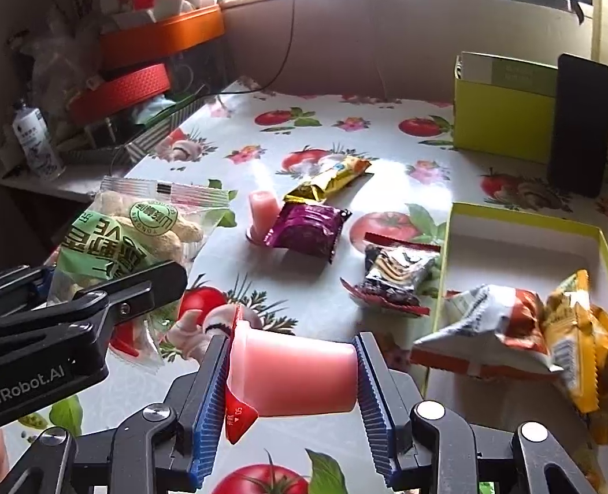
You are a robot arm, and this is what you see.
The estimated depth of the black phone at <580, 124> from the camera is 30.1 centimetres.
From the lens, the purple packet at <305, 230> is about 30.4 centimetres away.
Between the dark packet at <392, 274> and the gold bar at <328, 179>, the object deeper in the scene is the gold bar.
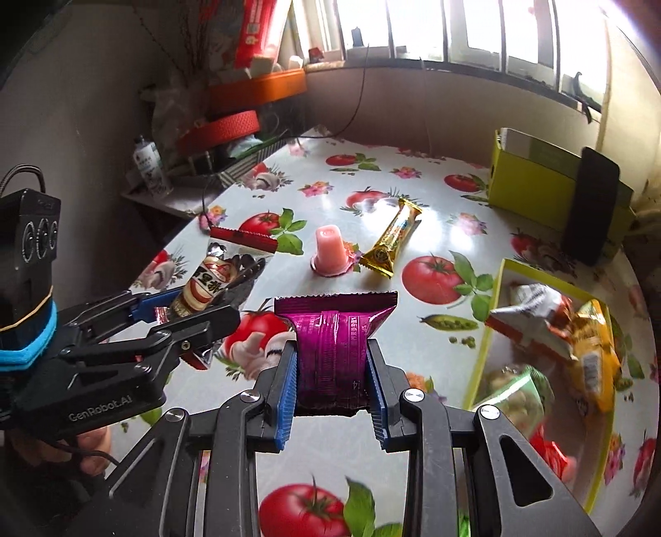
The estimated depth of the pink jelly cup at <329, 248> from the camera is 25.6 centimetres.
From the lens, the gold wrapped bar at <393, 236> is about 27.4 centimetres away.
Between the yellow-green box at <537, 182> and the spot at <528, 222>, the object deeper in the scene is the spot at <528, 222>.
